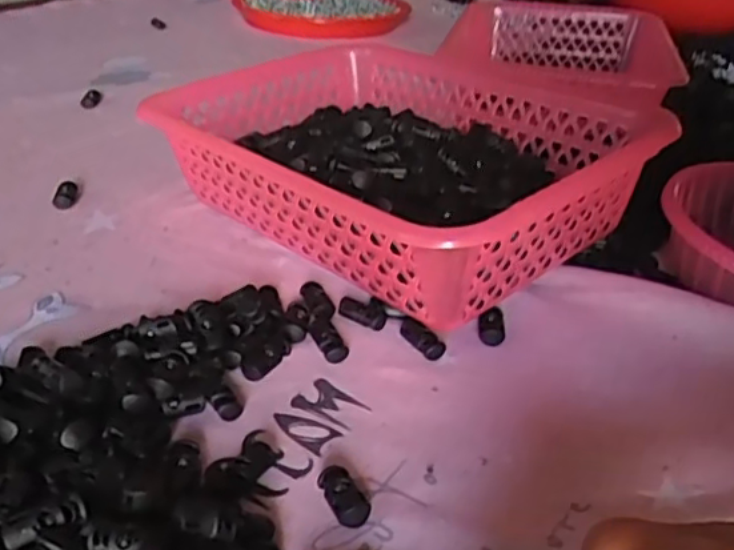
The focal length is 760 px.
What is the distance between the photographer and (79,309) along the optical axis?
1.376 ft

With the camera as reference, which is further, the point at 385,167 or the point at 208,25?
the point at 208,25

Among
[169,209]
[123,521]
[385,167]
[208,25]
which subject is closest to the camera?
[123,521]

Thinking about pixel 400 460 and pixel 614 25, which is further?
pixel 614 25

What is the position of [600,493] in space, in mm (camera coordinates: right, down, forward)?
(99, 93, 324)

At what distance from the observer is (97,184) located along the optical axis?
55.4 centimetres

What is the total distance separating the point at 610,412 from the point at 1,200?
1.368ft

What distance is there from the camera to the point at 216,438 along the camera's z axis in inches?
13.38

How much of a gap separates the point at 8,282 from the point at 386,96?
31.2 centimetres

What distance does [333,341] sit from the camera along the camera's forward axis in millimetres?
395

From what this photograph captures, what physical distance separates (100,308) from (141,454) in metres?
0.134

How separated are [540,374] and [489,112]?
21.7 centimetres

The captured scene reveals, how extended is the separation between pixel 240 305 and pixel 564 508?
0.630 feet

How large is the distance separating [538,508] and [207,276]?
0.795 feet

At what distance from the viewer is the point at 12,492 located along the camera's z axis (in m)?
0.273

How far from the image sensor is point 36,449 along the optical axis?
29.7 centimetres

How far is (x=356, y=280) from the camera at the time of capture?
0.430 m

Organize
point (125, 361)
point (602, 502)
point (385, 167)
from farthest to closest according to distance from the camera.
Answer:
1. point (385, 167)
2. point (125, 361)
3. point (602, 502)

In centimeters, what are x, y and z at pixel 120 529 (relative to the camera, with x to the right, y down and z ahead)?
(-8.6, 8.9, 26.8)

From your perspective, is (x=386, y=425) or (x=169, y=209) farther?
(x=169, y=209)

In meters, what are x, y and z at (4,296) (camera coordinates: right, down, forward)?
(-0.202, 0.012, 0.427)

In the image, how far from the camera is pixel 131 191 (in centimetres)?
55.0

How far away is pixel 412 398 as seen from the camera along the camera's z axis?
1.213ft
